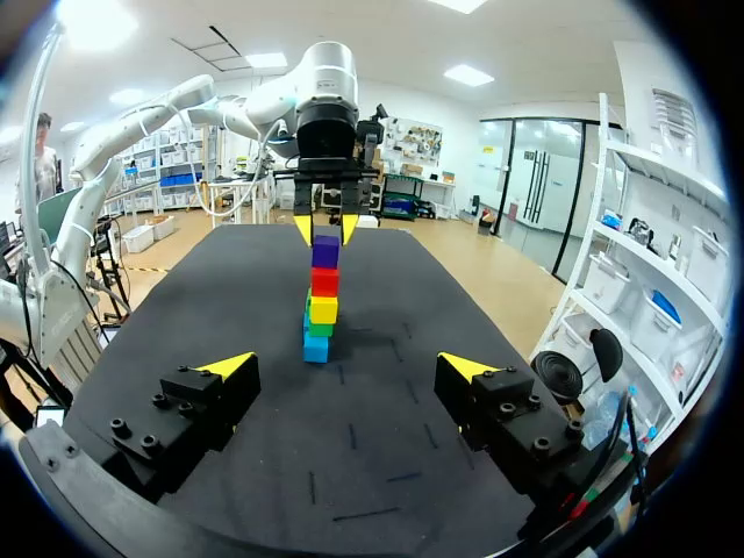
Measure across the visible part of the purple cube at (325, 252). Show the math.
Physical size: about 3.6 cm
Edge pixels: (324, 268), (327, 236)
Size in the image = sqrt((327 - 324)^2 + (268 - 236)^2) = 32 px
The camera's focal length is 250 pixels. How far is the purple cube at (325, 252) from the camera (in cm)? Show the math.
Depth = focal length * physical size / size in the image = 250 * 3.6 / 32 = 28.1 cm
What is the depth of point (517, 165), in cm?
330.0
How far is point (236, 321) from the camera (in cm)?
35.3
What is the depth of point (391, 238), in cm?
77.7
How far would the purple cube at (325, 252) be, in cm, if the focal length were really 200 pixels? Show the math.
Depth = focal length * physical size / size in the image = 200 * 3.6 / 32 = 22.5 cm
